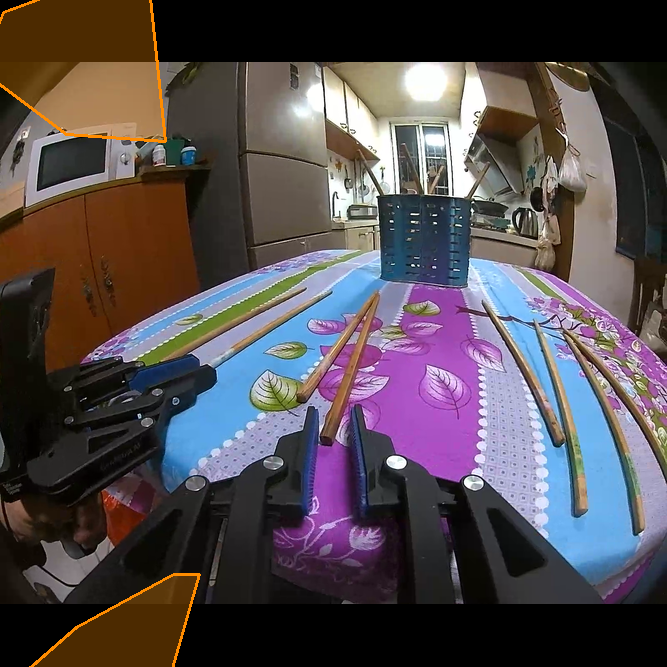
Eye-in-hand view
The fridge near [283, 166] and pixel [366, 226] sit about 126.8 centimeters from each other.
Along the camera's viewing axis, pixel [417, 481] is 6.2 centimeters out.
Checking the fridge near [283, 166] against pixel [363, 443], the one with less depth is pixel [363, 443].
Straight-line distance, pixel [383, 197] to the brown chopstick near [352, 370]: 30.9 centimeters.
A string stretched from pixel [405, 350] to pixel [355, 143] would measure 275.8 centimeters.
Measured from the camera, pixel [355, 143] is 201.4 centimeters away.
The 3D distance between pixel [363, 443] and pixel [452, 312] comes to 22.4 centimeters.
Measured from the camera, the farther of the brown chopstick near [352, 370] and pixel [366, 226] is pixel [366, 226].
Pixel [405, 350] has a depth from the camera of 19.6 centimeters.
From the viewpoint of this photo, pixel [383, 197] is 34.5 centimeters away.
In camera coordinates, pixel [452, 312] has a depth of 26.2 centimeters.
